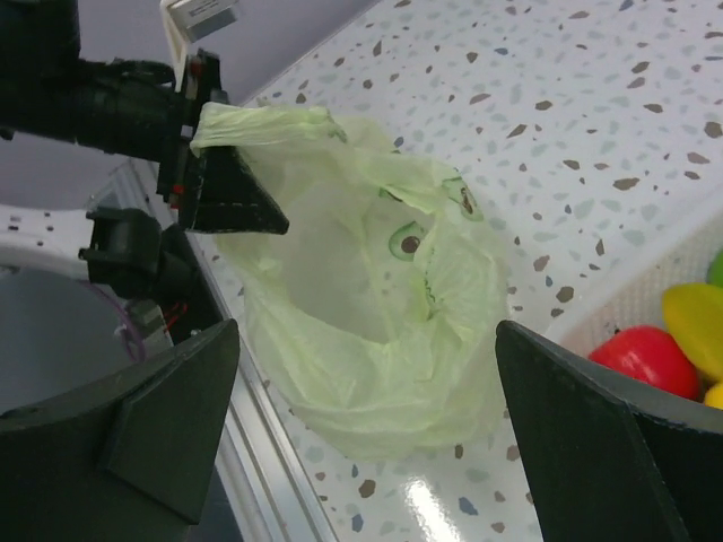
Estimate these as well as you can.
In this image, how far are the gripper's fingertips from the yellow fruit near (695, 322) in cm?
30.1
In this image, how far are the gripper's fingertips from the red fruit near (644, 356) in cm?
27.7
